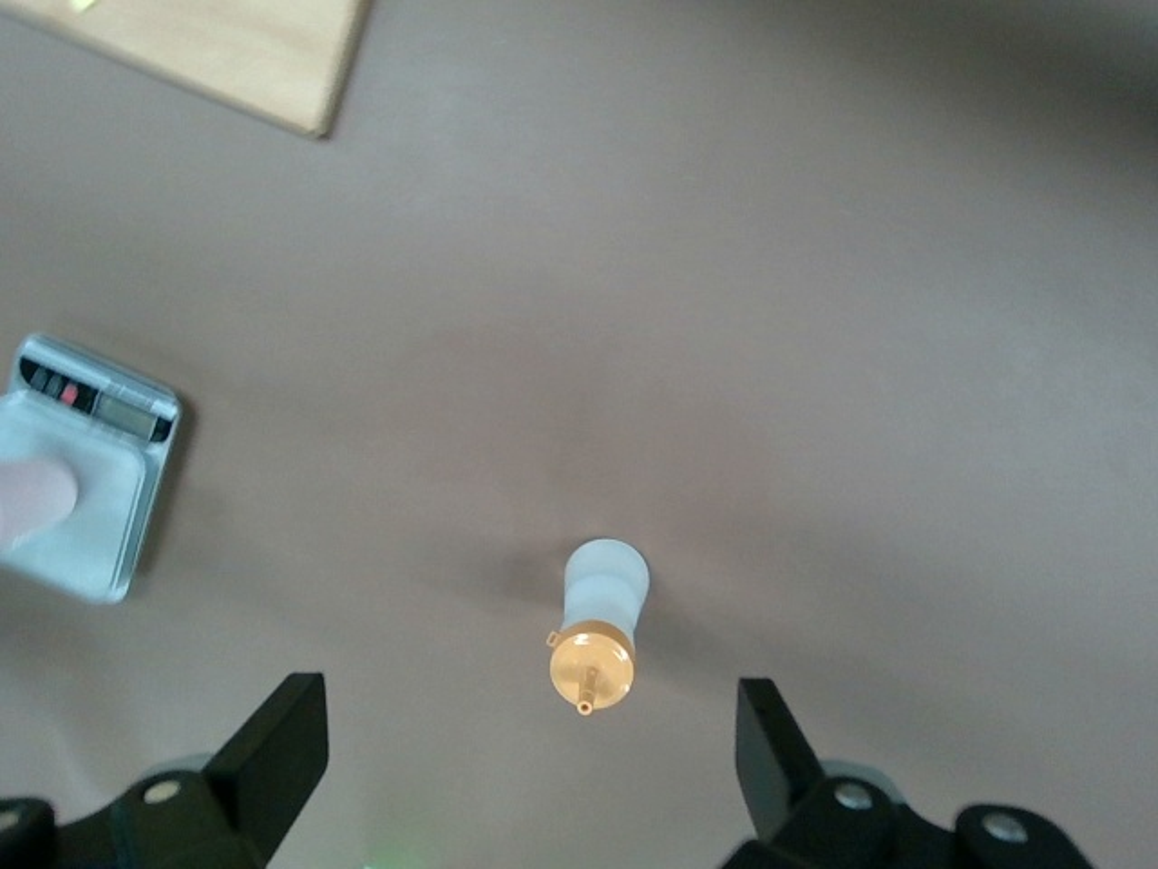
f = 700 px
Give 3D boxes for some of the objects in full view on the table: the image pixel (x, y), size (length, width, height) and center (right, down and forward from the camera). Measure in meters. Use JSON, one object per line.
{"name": "white bottle with orange cap", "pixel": [607, 582], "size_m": [0.063, 0.054, 0.179], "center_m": [0.016, 0.126, 0.502]}

